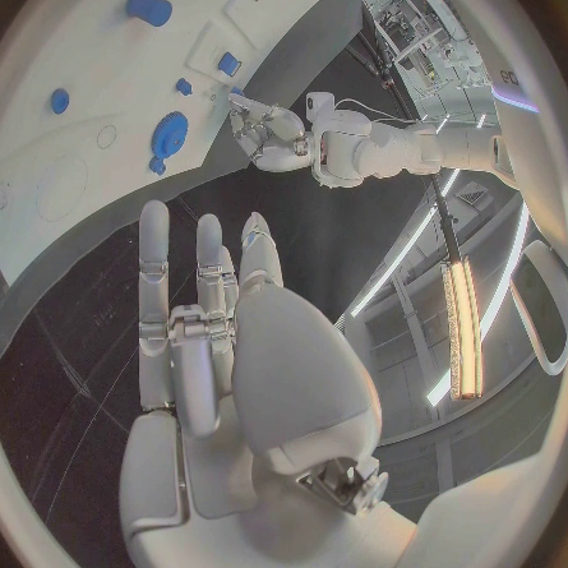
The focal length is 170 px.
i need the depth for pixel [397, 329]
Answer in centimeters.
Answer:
251.0 centimeters.
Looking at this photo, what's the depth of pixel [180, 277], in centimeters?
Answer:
78.1 centimeters.
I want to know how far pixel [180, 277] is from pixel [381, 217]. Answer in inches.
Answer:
55.0 inches.
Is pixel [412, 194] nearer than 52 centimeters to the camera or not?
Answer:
No.
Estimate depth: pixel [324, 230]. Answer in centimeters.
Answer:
119.6 centimeters.
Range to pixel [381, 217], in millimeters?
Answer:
1182 millimeters.
